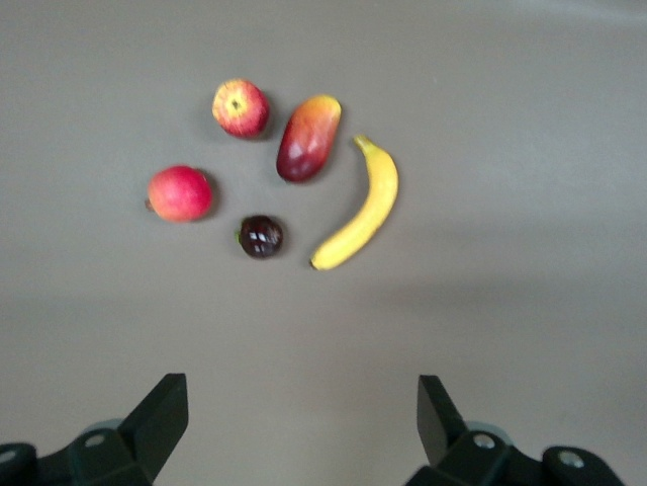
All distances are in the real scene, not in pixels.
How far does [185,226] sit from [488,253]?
437mm

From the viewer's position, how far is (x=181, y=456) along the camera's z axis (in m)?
0.61

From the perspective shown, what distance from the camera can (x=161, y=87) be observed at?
1.778ft

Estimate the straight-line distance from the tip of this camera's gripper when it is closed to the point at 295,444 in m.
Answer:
0.50

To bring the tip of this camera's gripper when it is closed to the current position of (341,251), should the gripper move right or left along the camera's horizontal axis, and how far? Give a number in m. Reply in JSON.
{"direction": "right", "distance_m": 0.030}

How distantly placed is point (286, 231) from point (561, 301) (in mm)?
410

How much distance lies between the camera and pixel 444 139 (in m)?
0.54

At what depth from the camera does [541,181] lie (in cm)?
54.4

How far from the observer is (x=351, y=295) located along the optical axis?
571 millimetres

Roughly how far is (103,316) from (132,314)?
0.04 meters

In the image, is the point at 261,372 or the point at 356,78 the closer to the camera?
the point at 356,78

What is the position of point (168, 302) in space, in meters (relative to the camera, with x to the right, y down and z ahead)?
(-0.235, 0.081, 0.579)

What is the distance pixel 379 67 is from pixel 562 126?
0.27 m

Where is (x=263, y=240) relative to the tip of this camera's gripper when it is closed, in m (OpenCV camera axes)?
(-0.073, -0.071, 0.351)

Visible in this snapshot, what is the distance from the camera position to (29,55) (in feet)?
1.77

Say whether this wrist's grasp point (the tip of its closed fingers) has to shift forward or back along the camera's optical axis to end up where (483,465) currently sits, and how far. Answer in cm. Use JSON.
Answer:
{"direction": "back", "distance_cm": 6.9}

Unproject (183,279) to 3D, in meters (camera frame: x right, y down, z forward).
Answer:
(-0.210, 0.048, 0.574)

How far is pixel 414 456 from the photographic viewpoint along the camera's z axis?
598mm

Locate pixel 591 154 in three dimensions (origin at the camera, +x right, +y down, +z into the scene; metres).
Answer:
(0.368, -0.129, 0.538)

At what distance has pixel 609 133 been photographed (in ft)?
1.75

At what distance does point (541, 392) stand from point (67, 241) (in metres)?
0.74

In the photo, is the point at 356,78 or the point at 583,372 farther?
the point at 583,372

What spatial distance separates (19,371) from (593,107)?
92.2 centimetres

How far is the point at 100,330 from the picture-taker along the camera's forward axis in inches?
23.09
